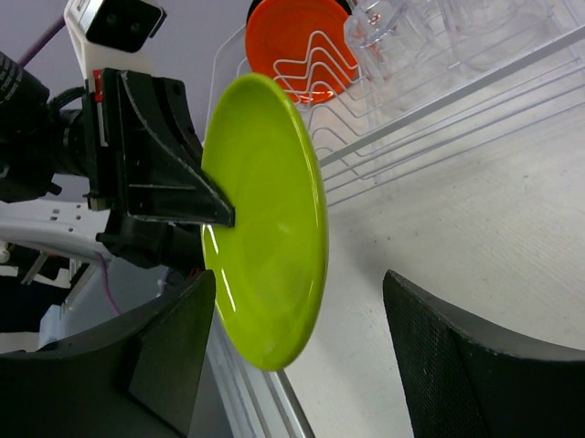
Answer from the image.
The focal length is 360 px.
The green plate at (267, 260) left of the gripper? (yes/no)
Yes
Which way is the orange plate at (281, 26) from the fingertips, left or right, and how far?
Roughly 23 mm to the left for the orange plate at (281, 26).
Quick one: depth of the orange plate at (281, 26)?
Estimated at 449 mm.
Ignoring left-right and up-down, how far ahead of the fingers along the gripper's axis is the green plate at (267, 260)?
Estimated 33 mm.
